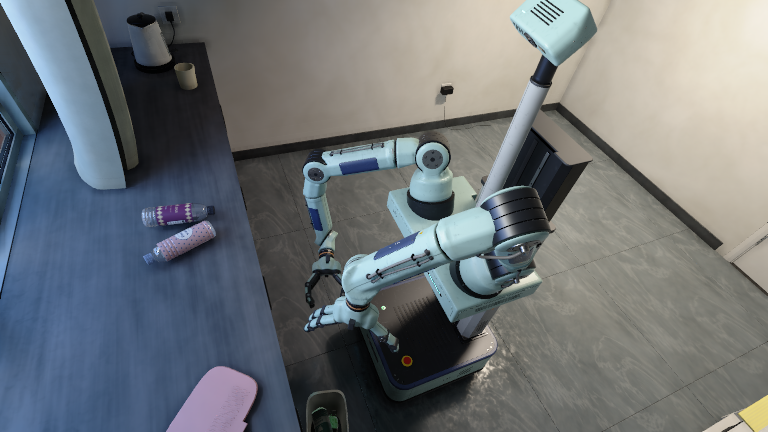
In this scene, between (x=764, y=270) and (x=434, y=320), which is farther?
(x=764, y=270)

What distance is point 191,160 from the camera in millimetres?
1524

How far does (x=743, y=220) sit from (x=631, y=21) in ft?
5.28

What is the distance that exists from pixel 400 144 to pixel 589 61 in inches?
112.66

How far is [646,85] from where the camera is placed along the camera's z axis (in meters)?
2.94

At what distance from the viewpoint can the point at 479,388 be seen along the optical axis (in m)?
1.92

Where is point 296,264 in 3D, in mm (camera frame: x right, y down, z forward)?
(-506, 280, 2267)

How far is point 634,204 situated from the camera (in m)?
2.97

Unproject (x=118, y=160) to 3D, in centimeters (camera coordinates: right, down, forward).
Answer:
(-88.3, -18.4, 130.4)

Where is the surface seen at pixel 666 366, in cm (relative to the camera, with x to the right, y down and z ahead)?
(152.1, 81.0, 211.2)

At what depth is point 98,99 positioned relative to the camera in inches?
45.06

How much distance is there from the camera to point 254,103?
2.52 m

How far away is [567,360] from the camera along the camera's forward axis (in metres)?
2.07

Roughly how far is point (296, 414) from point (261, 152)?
2166 mm

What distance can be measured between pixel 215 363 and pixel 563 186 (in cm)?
105.9

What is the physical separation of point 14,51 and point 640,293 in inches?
130.64

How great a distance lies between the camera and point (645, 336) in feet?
7.29

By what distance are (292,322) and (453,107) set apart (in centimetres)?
214.9

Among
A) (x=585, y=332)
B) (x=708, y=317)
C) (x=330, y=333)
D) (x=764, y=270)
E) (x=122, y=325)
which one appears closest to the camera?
(x=122, y=325)

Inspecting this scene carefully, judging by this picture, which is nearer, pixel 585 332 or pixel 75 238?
pixel 75 238

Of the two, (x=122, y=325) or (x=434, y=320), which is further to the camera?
(x=434, y=320)

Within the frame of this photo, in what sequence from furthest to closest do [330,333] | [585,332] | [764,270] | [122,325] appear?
[764,270]
[585,332]
[330,333]
[122,325]

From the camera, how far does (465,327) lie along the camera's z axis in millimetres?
1738
